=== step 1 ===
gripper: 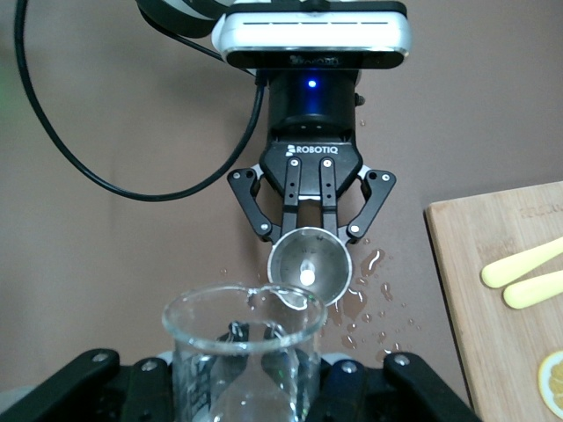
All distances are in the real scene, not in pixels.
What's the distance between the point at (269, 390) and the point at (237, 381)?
approx. 1.0 centimetres

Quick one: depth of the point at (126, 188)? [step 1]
approx. 42.5 centimetres

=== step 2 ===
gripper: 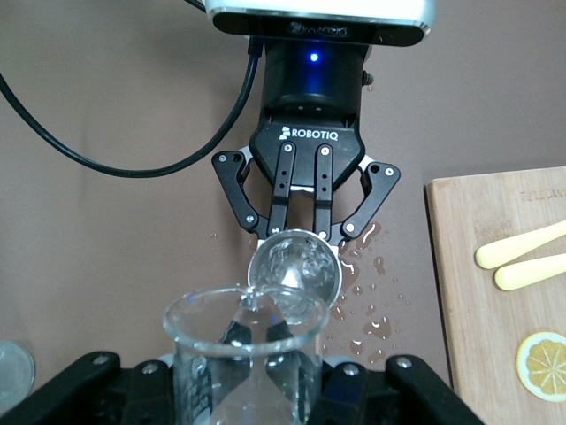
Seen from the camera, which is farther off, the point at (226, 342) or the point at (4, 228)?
the point at (4, 228)

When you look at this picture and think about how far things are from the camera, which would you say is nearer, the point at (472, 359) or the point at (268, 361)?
the point at (268, 361)

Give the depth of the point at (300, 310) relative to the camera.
approx. 14.5 centimetres

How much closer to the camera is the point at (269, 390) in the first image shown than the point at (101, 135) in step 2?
29.0 centimetres

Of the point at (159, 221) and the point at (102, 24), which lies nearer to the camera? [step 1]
the point at (159, 221)

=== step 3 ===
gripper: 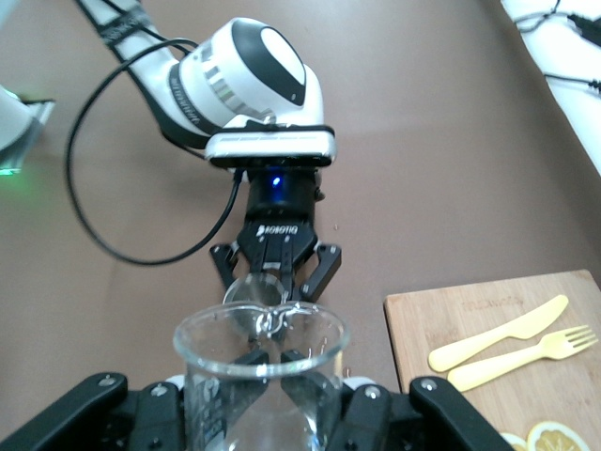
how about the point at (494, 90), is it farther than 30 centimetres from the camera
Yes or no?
yes

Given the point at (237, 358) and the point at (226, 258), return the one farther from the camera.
the point at (226, 258)

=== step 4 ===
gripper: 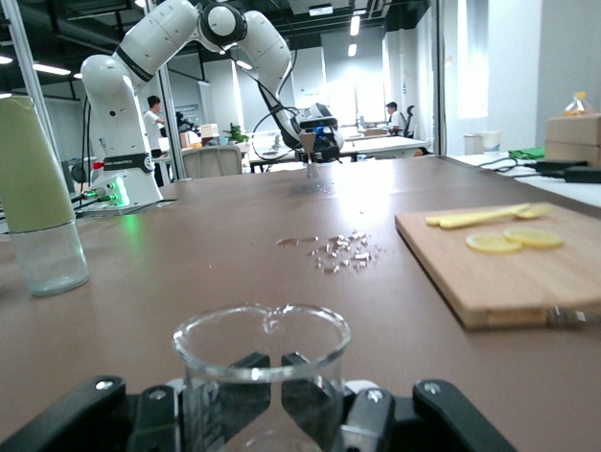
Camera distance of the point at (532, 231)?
approx. 42.8 centimetres

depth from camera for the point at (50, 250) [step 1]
approx. 41.9 centimetres

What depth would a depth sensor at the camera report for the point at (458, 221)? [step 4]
approx. 49.4 centimetres

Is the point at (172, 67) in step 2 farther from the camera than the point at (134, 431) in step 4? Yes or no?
yes

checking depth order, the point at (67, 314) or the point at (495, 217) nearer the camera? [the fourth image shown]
the point at (67, 314)

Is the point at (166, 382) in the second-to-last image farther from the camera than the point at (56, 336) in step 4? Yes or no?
no

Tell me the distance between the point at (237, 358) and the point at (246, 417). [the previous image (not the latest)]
approx. 3.8 centimetres

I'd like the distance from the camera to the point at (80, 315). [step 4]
approx. 39.3 centimetres

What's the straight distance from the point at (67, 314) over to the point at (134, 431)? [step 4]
approx. 36.9 centimetres

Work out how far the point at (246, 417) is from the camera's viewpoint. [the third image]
approx. 10.3 centimetres

